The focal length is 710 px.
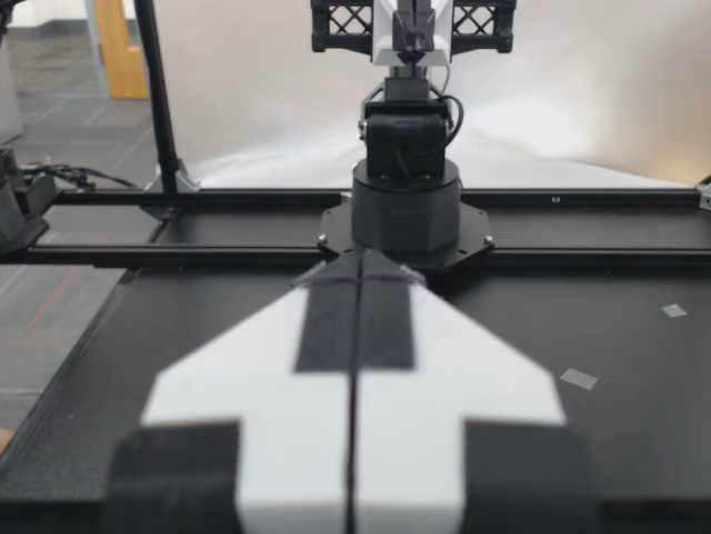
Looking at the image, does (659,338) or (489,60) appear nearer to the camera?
(659,338)

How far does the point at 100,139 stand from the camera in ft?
11.759

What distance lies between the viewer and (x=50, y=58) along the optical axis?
5332 mm

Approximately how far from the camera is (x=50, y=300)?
7.461ft

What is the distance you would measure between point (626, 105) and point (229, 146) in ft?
1.896

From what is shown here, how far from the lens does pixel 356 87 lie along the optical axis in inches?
39.41

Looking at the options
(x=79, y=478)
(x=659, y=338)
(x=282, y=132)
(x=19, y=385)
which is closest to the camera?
(x=79, y=478)

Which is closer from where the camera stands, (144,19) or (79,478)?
(79,478)

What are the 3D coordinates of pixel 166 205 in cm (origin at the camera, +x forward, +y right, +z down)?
(101.1, -26.6, -10.3)

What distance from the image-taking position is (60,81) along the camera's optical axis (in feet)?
15.346

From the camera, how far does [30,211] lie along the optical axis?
35.10 inches

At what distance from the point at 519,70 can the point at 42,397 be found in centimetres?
75.5

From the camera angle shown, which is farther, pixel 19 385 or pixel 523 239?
pixel 19 385

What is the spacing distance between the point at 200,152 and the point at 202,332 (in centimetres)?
42.0

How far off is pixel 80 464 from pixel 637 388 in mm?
466

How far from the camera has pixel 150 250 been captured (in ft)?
2.797

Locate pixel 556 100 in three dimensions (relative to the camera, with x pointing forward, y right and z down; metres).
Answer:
(1.024, 0.295, -0.256)

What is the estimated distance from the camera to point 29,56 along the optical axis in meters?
5.363

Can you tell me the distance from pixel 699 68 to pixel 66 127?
11.490 ft

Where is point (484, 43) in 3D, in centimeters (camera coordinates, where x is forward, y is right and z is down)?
(66.2, 12.4, -21.8)

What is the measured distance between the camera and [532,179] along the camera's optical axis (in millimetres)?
1036

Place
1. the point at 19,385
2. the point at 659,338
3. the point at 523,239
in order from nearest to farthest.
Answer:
the point at 659,338
the point at 523,239
the point at 19,385

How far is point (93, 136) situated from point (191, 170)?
287.4 cm
